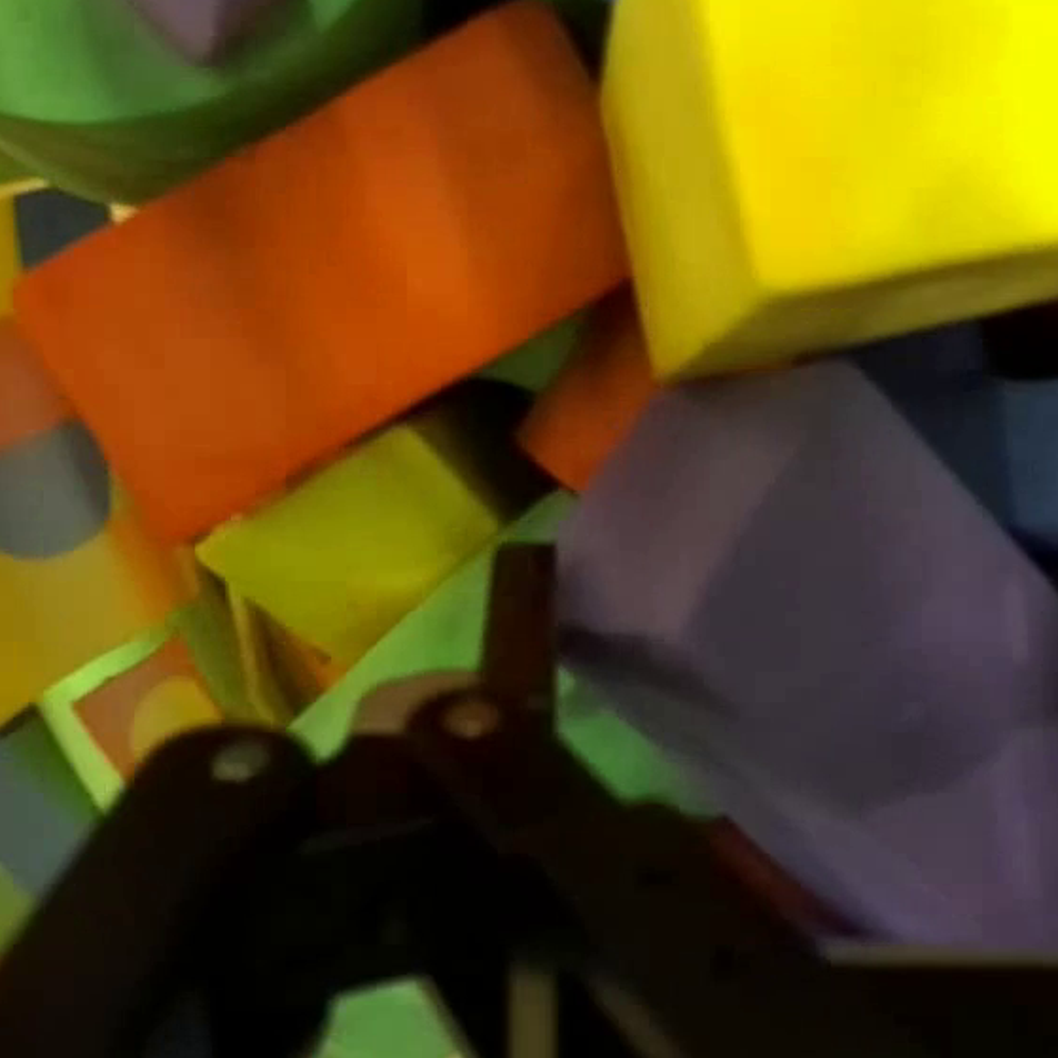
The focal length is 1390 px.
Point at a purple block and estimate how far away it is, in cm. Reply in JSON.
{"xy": [820, 629], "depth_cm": 15.2}
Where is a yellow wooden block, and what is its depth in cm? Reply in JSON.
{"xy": [1055, 46], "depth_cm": 10.3}
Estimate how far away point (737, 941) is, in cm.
8.7
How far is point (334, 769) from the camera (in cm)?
12.0
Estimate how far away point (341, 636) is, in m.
0.200
